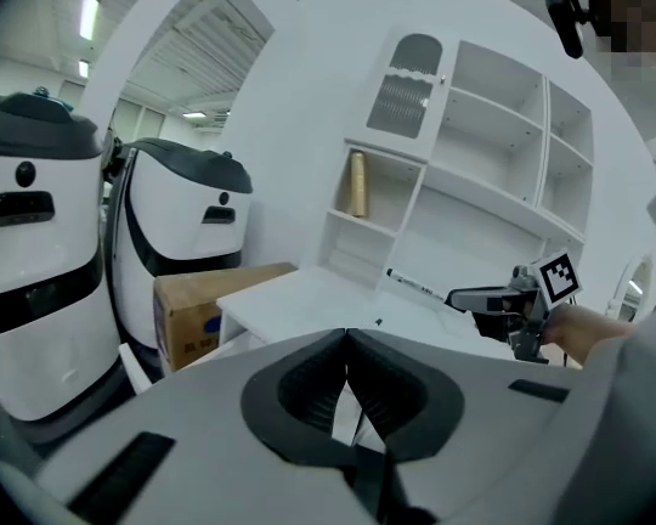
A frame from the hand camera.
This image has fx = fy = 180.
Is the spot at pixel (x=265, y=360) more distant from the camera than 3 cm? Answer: yes
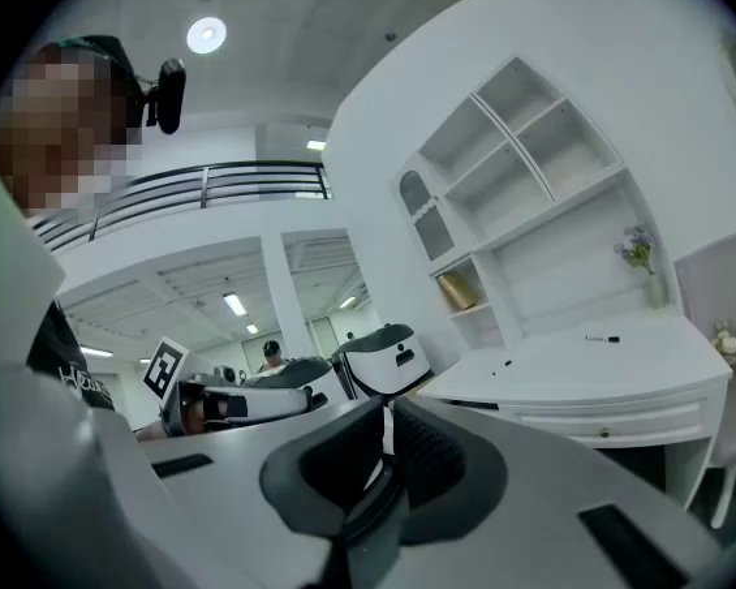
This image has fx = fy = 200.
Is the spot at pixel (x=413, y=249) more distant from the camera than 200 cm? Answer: no
